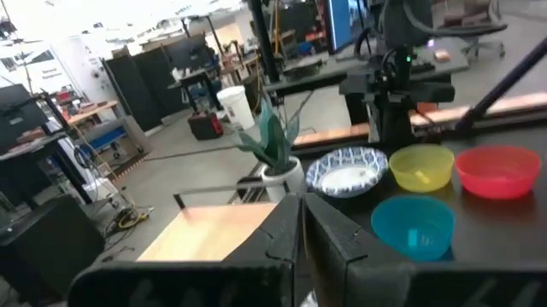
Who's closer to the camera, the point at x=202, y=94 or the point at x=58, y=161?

The point at x=58, y=161.

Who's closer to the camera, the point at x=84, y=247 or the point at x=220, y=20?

The point at x=84, y=247.

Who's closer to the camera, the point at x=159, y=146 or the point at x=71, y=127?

The point at x=71, y=127.

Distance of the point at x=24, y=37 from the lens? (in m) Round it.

Depth: 3.9 metres.

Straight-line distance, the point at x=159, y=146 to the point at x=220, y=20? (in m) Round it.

It's about 2.4 metres.

